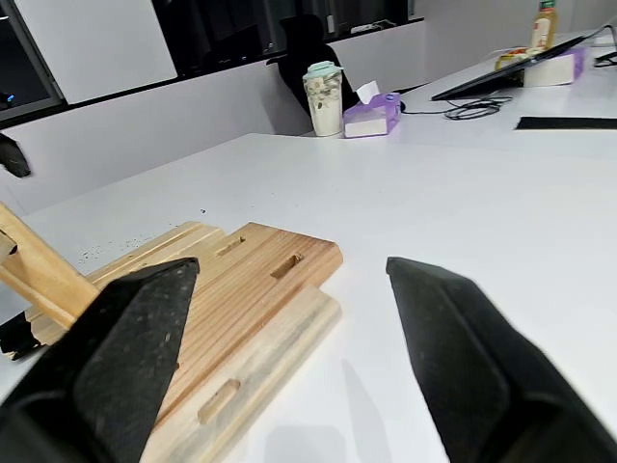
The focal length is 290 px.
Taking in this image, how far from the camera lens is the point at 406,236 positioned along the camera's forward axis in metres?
0.30

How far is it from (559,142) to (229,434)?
1.739 feet

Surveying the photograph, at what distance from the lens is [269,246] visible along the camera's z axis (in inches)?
11.79

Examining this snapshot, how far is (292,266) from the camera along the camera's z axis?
27.2 cm

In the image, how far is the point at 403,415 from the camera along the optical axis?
0.16 m

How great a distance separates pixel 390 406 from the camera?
0.17 meters

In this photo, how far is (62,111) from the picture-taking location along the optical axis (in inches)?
45.20

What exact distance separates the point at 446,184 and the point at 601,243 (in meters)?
0.17

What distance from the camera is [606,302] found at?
0.613 ft

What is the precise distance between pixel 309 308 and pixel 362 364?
53 millimetres

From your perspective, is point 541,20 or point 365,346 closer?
point 365,346

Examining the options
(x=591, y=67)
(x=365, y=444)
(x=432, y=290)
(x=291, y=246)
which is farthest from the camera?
(x=591, y=67)

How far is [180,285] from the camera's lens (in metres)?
0.09

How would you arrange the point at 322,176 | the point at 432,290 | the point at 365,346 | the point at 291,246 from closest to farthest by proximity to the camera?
1. the point at 432,290
2. the point at 365,346
3. the point at 291,246
4. the point at 322,176

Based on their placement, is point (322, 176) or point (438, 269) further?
point (322, 176)

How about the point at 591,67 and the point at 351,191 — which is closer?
the point at 351,191

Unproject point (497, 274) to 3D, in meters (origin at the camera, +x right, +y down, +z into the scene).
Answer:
(0.155, 0.020, 0.228)

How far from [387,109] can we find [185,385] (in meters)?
0.61

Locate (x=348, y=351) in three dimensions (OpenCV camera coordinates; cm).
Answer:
(3.4, 7.1, 20.1)

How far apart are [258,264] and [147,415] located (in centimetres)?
20.6

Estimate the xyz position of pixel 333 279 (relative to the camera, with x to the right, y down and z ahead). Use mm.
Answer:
(31, 28, 267)

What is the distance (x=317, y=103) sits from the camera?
0.69 m

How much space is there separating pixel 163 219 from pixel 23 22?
1209 millimetres
